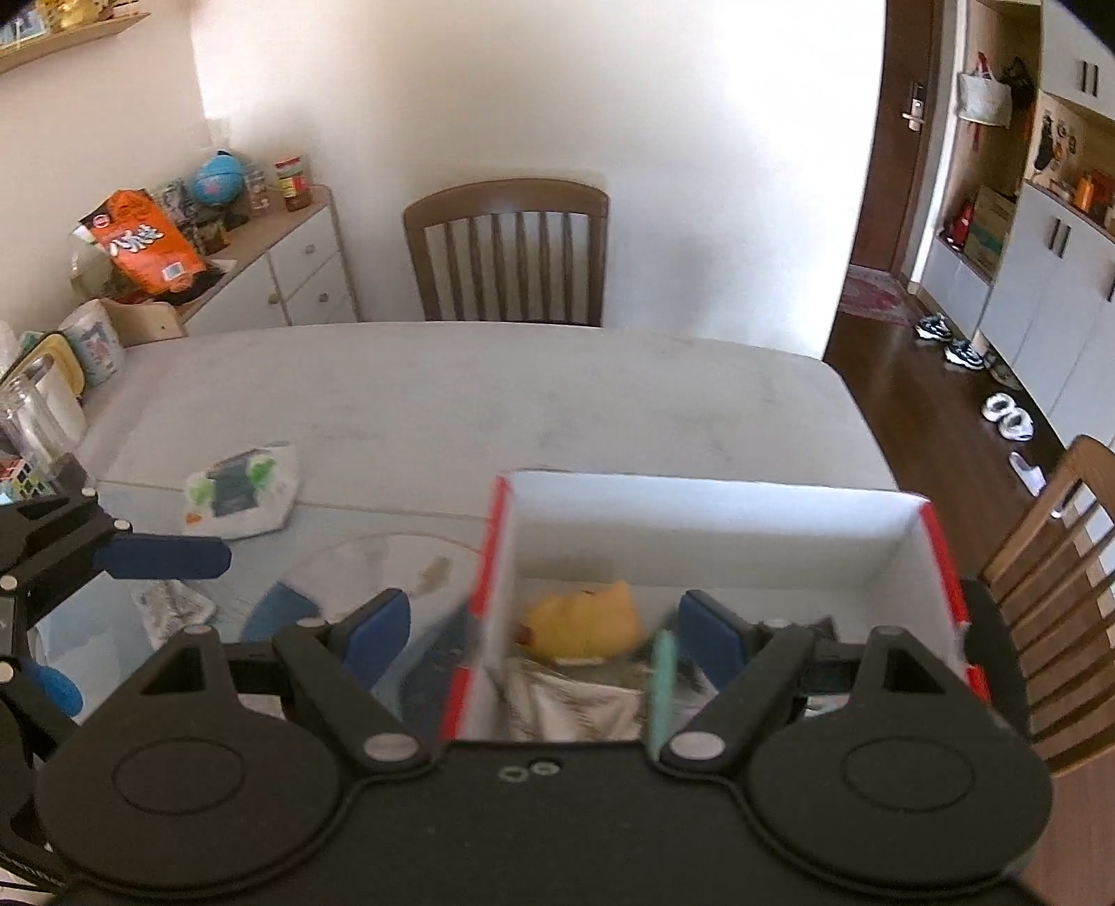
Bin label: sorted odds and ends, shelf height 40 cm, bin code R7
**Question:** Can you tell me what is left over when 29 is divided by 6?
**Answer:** Dividing 29 by 6 leaves a remainder of 5.

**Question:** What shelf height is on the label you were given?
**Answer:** 40 cm

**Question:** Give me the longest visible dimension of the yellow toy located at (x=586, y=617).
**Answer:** around 2.9 inches

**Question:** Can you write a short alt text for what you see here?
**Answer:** A robot gripper faces a dining area with a pale table, an open box and wooden furniture.

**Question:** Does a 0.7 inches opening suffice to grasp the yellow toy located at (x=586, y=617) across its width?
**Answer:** no

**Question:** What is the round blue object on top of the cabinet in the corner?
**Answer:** A small globe

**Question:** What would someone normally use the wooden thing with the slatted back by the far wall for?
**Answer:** Sitting on

